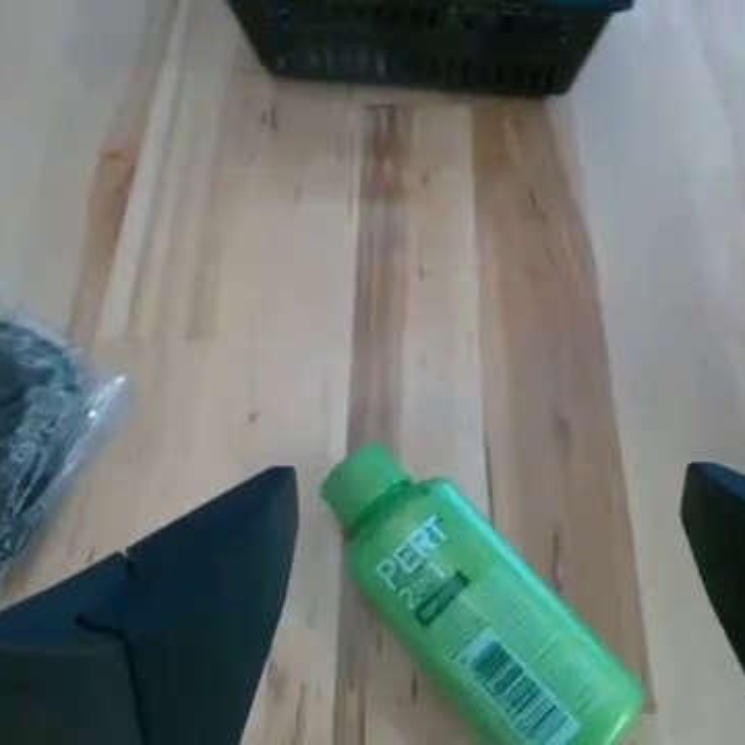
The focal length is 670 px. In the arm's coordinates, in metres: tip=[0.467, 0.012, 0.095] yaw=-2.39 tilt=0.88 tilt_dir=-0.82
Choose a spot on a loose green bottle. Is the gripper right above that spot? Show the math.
Loose green bottle: pixel (477, 607)
Going straight down, the gripper lands at: (481, 582)
Gap right in the image ≈ -0.001 m
Gap up in the image ≈ -0.006 m
Image right, in the arm's axes = (cos(yaw), sin(yaw)) = (cos(-2.39), sin(-2.39)) = (-0.731, -0.683)
Image up, in the arm's axes = (-sin(yaw), cos(yaw)) = (0.683, -0.731)
Move = gap right × image right + gap up × image up = -0.001 × (-0.731, -0.683) + (-0.006) × (0.683, -0.731) = (-0.003, 0.005) m
New position = tip + move = (0.467, 0.012) + (-0.003, 0.005) = (0.464, 0.017) m
Length of the move = √((-0.003)² + 0.005²) = 0.006 m
Lined up (within 0.02 m)? 0.006 < 0.02, so yes
